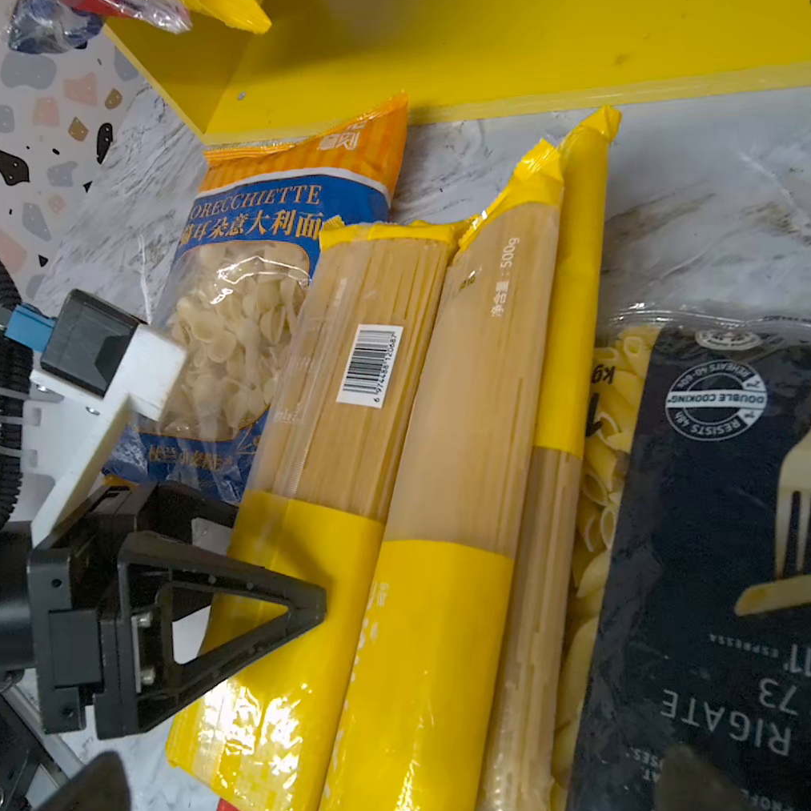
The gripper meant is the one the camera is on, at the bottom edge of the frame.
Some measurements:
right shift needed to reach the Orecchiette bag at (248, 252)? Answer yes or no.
no
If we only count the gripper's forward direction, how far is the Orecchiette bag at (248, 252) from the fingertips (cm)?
30.2
